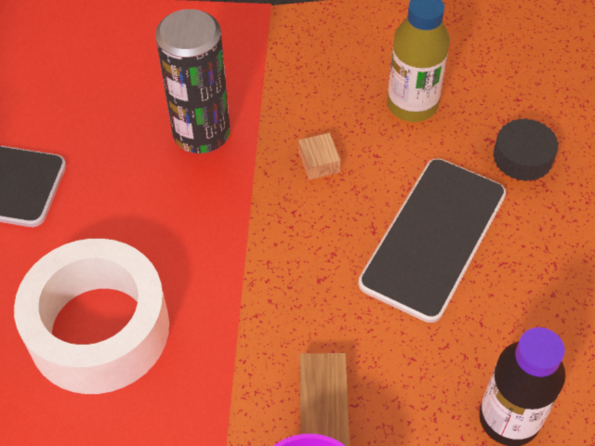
[request] From where the camera stands, is the can at (194, 79) or the bottle at (523, 387) closer?
a: the can b: the bottle
[reply] b
[request] distance from camera to the surface at (445, 308)?
a: 31 inches b: 210 inches c: 59 inches d: 111 inches
[reply] a
[request] What's the as-the-crow-flies distance from the phone at (432, 240) to the can at (194, 79)?
a: 20 inches b: 9 inches
[reply] b
[request] How far from the block at (319, 156) is the surface at (33, 310)?
a: 11 inches b: 6 inches c: 21 inches d: 3 inches
[reply] a
[request] Along the viewing direction, how far away is the phone at (432, 240)?
a: 10 inches b: 32 inches c: 60 inches d: 18 inches
[reply] b
[request] Is the surface at (28, 164) more distant from the camera than 20 inches?
a: Yes b: No
[reply] a
